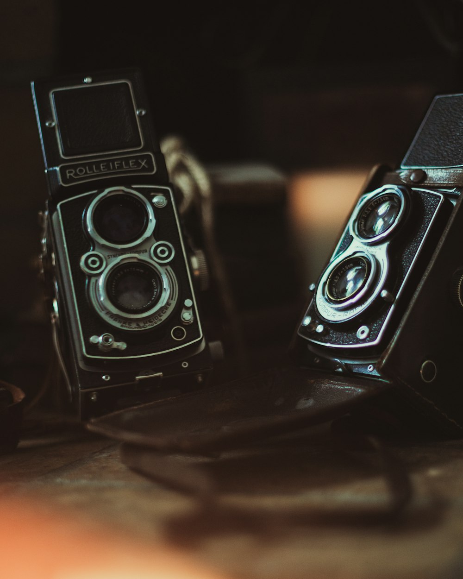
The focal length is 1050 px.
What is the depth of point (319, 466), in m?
0.514
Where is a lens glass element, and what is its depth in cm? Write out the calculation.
Position in the image: (120, 218)
Endpoints: (92, 217), (147, 219)
Span in the image = sqrt((147 - 92)^2 + (219 - 217)^2) = 55 px
True span: about 3.2 cm
Distance from the camera = focal length * true span / span in the image = 1050 * 3.2 / 55 = 61.1 cm
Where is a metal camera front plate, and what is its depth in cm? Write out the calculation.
Position in the image: (112, 261)
Endpoints: (76, 197), (162, 353)
Span in the image = sqrt((162 - 76)^2 + (353 - 197)^2) = 178 px
True span: about 10.1 cm
Distance from the camera = focal length * true span / span in the image = 1050 * 10.1 / 178 = 59.6 cm
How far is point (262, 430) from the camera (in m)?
0.501
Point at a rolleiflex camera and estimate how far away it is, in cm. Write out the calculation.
Position in the image: (115, 248)
Endpoints: (87, 78), (139, 402)
Span in the image = sqrt((139 - 87)^2 + (402 - 78)^2) = 328 px
True span: about 18.8 cm
Distance from the camera = focal length * true span / span in the image = 1050 * 18.8 / 328 = 60.2 cm
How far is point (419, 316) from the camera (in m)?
0.537
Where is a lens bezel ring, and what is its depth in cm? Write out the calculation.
Position in the image: (131, 317)
Endpoints: (90, 300), (178, 294)
Span in the image = sqrt((178 - 90)^2 + (300 - 294)^2) = 88 px
True span: about 4.9 cm
Distance from the camera = focal length * true span / span in the image = 1050 * 4.9 / 88 = 58.5 cm
